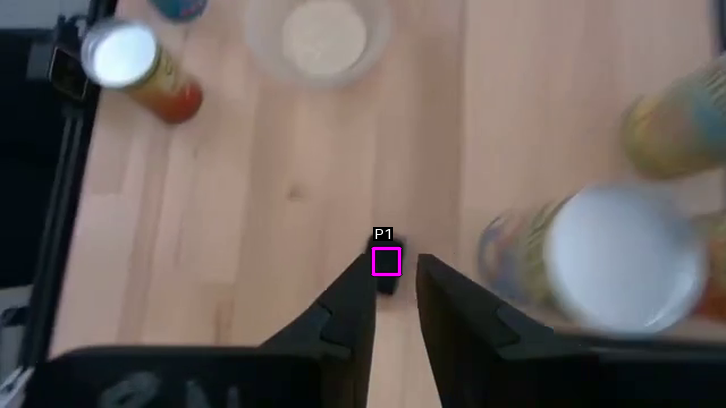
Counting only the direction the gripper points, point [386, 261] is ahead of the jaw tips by 24.0 centimetres.
